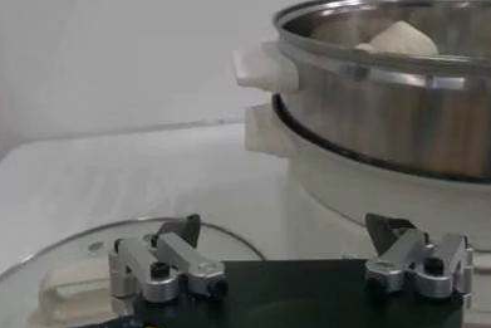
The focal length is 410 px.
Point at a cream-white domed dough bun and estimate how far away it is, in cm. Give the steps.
Location: (399, 39)
Edge pixels: (376, 35), (432, 40)
Span in pixels = √((432 - 376)² + (40 - 35)²) = 56 px
True span ≈ 5.5 cm
Depth = focal length × true span / span in pixels = 410 × 5.5 / 56 = 40.3 cm
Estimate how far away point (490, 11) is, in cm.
42.1
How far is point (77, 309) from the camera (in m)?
0.308
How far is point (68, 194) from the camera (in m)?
0.521
